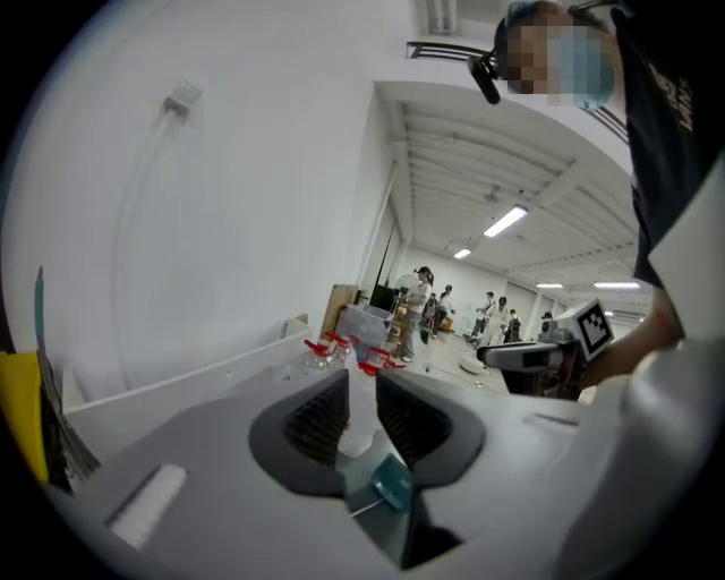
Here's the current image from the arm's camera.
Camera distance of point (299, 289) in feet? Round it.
3 feet.
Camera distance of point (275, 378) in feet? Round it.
2 feet.
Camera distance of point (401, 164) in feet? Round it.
7 feet.
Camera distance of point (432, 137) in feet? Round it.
5 feet.
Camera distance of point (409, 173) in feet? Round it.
7 feet.
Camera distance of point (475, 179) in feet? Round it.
6 feet.
